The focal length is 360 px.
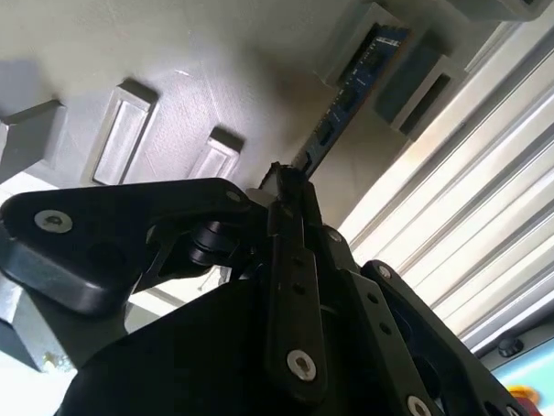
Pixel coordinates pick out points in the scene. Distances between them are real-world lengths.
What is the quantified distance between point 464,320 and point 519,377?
1.83 inches

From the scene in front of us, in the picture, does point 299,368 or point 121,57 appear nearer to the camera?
point 299,368

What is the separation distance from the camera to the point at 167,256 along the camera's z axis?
99mm

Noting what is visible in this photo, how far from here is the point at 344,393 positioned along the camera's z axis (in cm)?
7.0

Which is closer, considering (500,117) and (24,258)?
(24,258)

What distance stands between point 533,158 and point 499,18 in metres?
0.096

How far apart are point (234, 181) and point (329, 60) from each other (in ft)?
0.251

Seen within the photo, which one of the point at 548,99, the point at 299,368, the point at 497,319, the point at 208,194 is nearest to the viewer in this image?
the point at 299,368

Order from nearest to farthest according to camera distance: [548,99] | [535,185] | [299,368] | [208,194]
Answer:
1. [299,368]
2. [208,194]
3. [548,99]
4. [535,185]

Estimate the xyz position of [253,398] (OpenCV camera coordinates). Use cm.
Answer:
(-0.4, 3.2, 6.1)

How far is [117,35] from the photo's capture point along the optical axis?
6.33 inches

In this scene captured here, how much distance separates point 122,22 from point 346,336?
0.159m

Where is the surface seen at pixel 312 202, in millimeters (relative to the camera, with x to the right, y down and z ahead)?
(14, -2, 139)

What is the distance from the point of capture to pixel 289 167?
159mm

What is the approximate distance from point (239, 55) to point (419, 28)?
0.271 ft

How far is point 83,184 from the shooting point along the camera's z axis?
0.623 ft

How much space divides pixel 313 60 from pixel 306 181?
0.061m

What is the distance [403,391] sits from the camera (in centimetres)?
6.6

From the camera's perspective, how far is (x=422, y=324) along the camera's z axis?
0.098 m

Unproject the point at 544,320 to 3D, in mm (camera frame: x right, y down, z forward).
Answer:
(191, 80, 258)

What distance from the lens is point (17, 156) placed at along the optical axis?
0.161 metres

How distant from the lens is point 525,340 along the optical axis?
0.831ft
